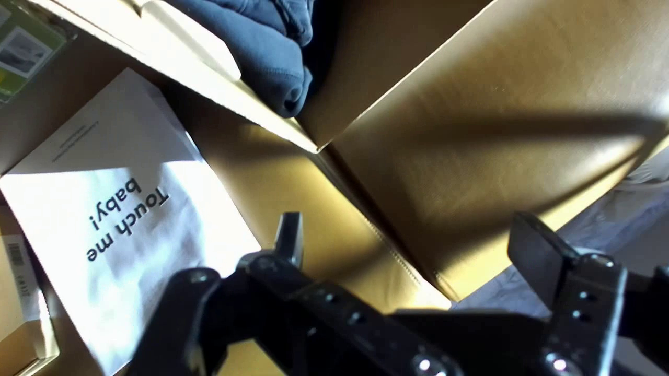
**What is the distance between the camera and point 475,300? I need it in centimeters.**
~95.7 centimetres.

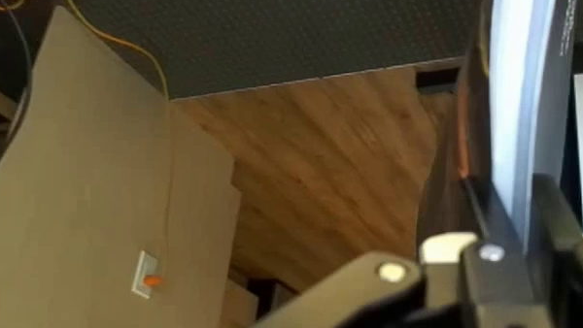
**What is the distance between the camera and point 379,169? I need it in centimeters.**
~255.1 centimetres.

